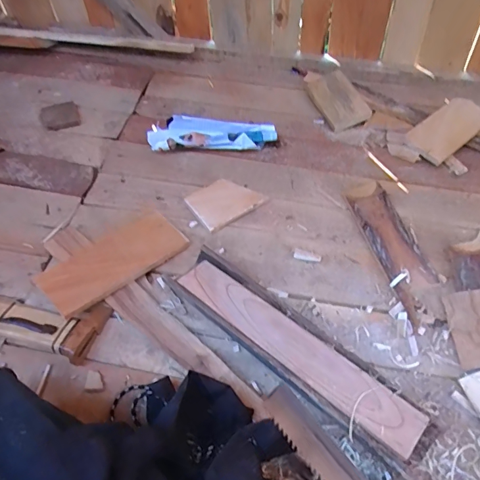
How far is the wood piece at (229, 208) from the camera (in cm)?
78.1
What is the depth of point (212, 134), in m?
0.858
